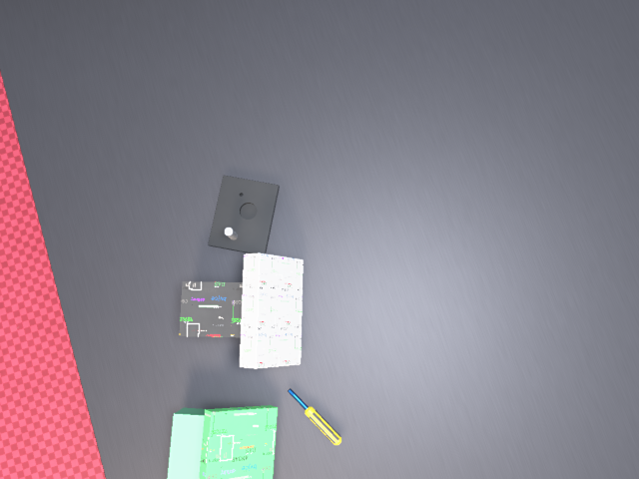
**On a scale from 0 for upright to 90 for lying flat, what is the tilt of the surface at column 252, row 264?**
53 deg

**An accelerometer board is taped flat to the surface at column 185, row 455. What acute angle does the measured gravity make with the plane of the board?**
90 deg

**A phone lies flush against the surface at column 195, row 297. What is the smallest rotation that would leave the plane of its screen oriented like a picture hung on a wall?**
90 deg

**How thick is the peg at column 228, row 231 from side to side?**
1.2 cm

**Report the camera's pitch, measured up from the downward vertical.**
8 deg

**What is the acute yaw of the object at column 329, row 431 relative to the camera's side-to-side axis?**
45 deg

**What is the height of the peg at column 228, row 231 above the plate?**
4.3 cm

